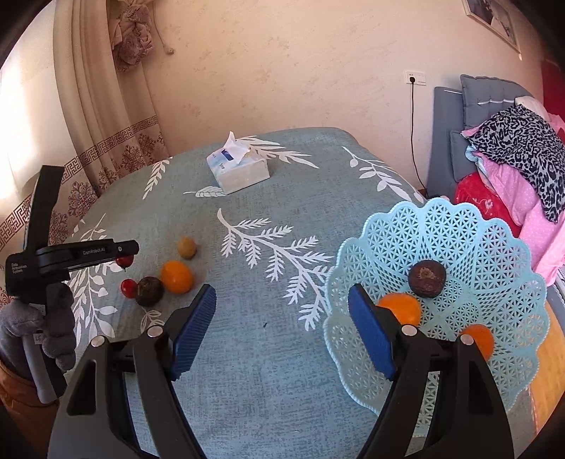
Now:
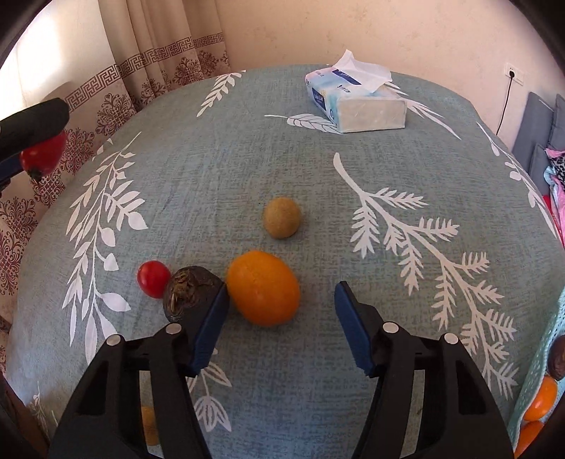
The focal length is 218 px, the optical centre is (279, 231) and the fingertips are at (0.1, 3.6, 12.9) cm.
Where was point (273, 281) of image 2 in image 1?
[180, 272]
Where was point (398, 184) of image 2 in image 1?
[252, 216]
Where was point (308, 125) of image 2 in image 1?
[207, 195]
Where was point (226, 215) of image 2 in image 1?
[162, 254]
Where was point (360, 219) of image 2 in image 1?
[227, 240]
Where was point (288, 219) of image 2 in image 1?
[188, 246]
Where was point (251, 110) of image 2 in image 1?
[175, 190]
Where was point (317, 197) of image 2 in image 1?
[206, 235]
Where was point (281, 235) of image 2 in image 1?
[187, 256]
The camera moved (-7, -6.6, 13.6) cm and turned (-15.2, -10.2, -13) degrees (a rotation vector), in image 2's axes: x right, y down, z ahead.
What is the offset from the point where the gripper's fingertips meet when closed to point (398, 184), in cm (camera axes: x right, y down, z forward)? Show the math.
In image 1: (252, 216)
Lens distortion: too large to triangulate
Depth: about 16.4 cm
Right of the camera: about 10.2 cm
Down from the camera: about -4.1 cm
Offset = (right, down, depth) - fingertips = (10.2, -4.1, 16.4) - (0.1, 3.6, 12.9) = (10.1, -7.7, 3.5) cm
Would closing now pinch that exact spot? no
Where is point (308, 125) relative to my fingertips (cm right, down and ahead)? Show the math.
In image 1: (207, 195)
Lens distortion: too large to triangulate
Depth: about 23.1 cm
Right of the camera: about 3.3 cm
Down from the camera: about -12.3 cm
Offset = (right, down, depth) - fingertips = (3.3, -12.3, 23.1) - (0.1, 3.6, 12.9) = (3.2, -15.9, 10.2) cm
Would closing now pinch that exact spot? no
